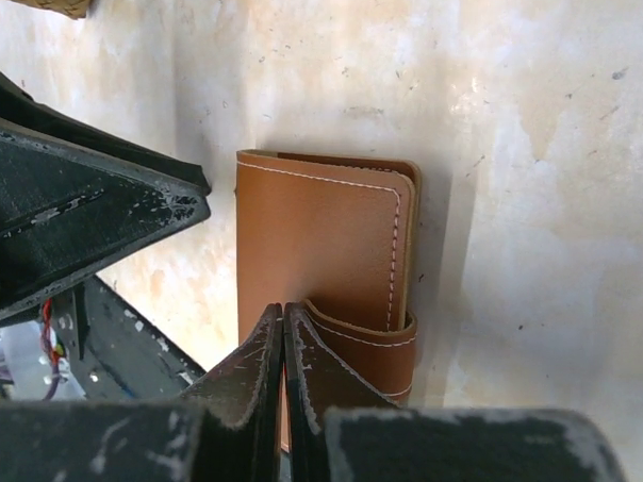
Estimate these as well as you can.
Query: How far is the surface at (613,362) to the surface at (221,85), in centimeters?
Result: 16.2 cm.
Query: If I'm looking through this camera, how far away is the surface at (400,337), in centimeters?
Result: 12.3 cm.
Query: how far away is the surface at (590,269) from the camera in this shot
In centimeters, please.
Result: 10.3 cm.
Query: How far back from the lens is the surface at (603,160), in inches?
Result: 3.8 in.
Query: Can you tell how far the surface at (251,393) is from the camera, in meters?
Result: 0.078 m.
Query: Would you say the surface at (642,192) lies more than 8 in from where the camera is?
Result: No.
